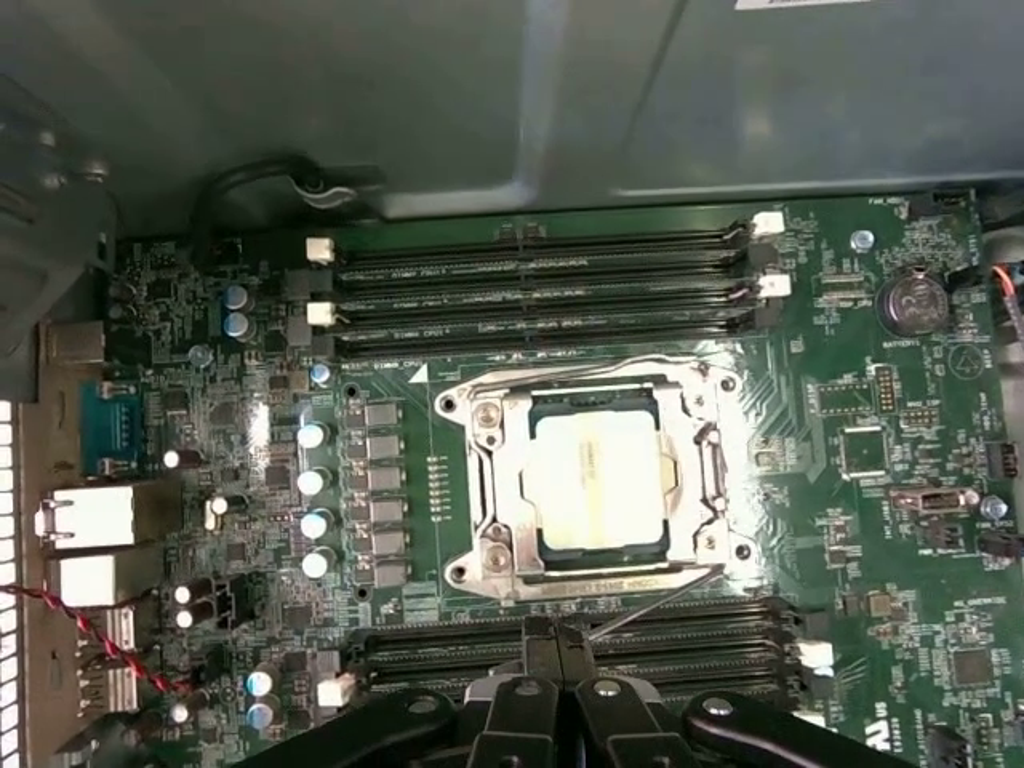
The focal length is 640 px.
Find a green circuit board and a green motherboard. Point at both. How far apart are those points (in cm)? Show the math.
Green circuit board: at (852, 412), depth: about 21.4 cm
Green motherboard: at (328, 383), depth: about 21.0 cm
Difference across the image: about 17.7 cm
Depth difference = 21.4 - 21.0 = 0.4 cm
Total distance = sqrt(difference across the image^2 + depth difference^2) = sqrt(17.7^2 + 0.4^2) = 17.7 cm
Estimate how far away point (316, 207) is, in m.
0.200
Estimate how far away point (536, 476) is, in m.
0.203
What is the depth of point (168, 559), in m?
0.206
